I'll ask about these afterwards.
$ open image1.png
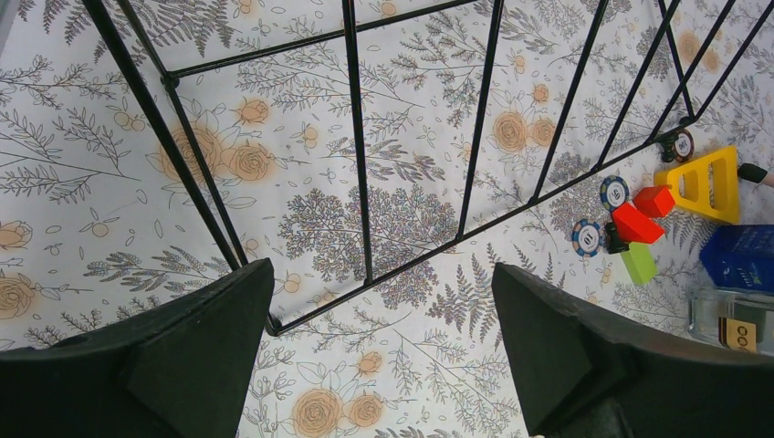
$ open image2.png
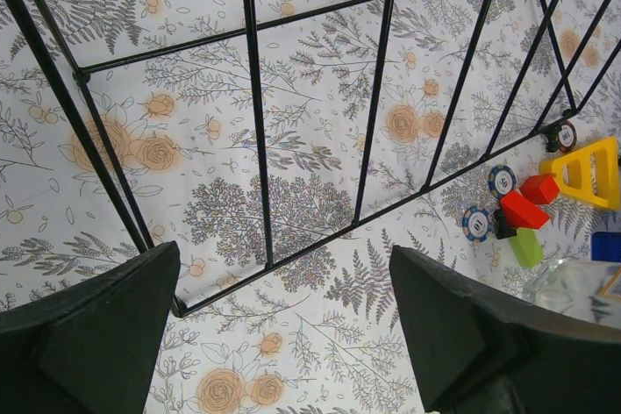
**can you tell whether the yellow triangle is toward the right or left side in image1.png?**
right

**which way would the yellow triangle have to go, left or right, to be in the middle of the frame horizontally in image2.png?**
left

